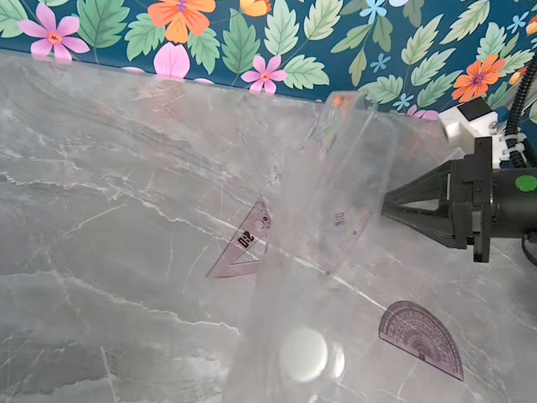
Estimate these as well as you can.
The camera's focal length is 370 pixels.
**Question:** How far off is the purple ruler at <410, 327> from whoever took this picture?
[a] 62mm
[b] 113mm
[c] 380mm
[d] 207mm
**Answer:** c

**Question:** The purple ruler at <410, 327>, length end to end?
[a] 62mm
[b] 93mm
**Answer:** b

